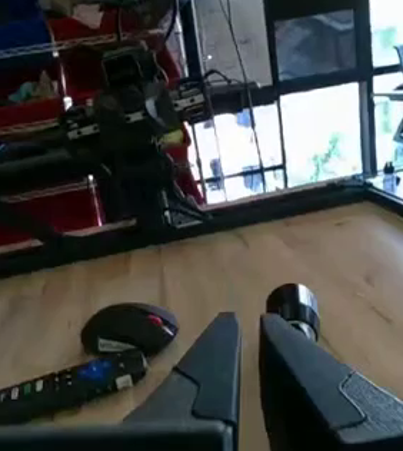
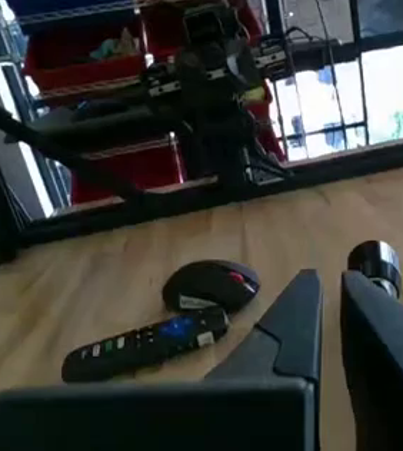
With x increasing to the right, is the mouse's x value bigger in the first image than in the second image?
no
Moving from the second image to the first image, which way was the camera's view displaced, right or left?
right
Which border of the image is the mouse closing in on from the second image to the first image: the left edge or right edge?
left edge
